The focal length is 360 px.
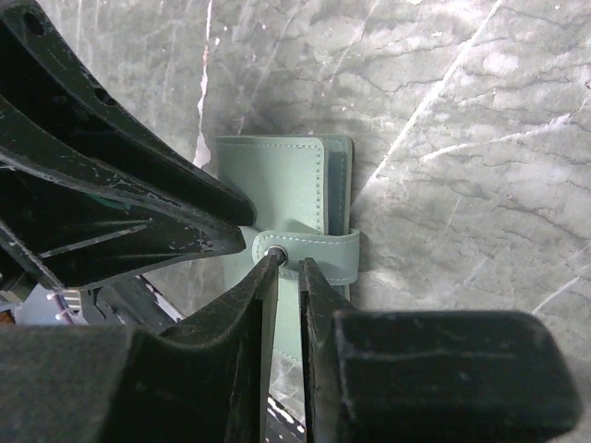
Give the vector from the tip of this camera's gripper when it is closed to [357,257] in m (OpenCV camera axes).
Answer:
(0.027, 0.000, 0.006)

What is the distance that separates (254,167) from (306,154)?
0.032 m

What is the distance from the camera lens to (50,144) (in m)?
0.124

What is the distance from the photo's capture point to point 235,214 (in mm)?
170

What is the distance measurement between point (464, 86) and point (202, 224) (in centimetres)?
11.1

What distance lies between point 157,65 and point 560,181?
232 millimetres

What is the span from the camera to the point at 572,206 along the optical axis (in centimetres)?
11.1

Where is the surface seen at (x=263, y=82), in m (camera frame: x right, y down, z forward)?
(-0.019, -0.068, 0.181)

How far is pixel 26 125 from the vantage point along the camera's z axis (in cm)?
12.0

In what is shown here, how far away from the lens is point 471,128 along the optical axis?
0.125 metres

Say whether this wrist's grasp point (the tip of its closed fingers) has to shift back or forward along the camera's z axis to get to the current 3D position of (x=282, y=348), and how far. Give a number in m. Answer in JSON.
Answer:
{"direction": "forward", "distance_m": 0.029}

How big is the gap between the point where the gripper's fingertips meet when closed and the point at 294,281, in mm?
16

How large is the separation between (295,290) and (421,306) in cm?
5.4

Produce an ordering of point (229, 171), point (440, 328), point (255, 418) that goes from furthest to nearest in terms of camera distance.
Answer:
1. point (229, 171)
2. point (255, 418)
3. point (440, 328)

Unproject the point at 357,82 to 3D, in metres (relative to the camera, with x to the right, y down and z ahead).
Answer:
(0.023, -0.056, 0.148)

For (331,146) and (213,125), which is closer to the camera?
(331,146)

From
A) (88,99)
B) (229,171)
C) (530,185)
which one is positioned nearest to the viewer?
(530,185)

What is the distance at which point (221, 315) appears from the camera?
8.6 centimetres

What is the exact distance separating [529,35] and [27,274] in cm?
20.3

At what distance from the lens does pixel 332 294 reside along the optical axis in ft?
0.326

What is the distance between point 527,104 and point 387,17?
6.0 centimetres

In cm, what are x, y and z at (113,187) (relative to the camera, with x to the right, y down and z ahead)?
(-6.9, -1.1, 13.2)

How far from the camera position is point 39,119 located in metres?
0.145

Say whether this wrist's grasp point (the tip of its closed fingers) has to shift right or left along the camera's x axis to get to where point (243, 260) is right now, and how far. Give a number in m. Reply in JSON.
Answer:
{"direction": "left", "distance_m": 0.028}

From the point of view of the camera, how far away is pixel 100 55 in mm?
284

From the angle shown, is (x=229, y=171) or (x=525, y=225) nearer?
(x=525, y=225)

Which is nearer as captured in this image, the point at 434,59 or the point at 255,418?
the point at 255,418
